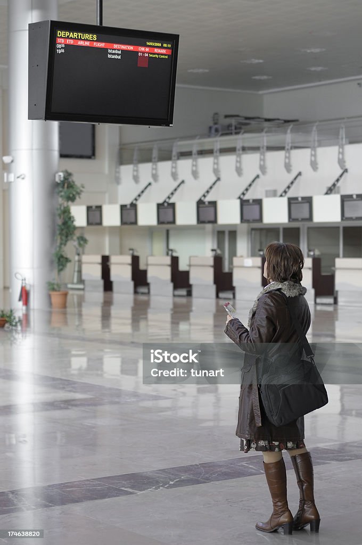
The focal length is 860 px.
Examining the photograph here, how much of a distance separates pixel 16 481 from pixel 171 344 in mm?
6638

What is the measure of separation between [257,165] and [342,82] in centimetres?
559

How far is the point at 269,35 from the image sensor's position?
67.0 ft

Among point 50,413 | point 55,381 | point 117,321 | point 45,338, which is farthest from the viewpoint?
point 117,321

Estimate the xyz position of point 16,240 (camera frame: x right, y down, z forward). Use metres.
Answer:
(-3.14, -0.60, 16.30)

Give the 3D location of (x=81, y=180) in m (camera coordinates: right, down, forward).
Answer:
(-3.22, -2.96, 27.59)

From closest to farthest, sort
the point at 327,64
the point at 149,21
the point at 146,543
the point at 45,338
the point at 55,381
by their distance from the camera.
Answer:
the point at 146,543 → the point at 55,381 → the point at 45,338 → the point at 149,21 → the point at 327,64

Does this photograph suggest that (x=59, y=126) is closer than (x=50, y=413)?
No

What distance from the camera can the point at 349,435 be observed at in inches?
233

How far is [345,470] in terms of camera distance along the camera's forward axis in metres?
4.92

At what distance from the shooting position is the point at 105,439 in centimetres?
582

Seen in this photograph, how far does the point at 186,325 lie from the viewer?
46.6 feet

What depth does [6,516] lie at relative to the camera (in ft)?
13.2

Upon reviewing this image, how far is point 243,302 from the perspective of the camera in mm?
20109

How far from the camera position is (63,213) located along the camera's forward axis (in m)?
16.6

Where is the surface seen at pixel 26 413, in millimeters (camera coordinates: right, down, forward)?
(-1233, 1123, 6828)

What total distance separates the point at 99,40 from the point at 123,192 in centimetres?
1920

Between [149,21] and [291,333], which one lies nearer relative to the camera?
[291,333]

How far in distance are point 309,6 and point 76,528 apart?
15874 millimetres

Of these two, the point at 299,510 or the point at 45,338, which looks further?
the point at 45,338

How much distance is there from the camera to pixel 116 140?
28.3m

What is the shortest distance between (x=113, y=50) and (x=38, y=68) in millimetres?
833

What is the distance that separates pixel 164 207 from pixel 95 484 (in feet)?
63.9
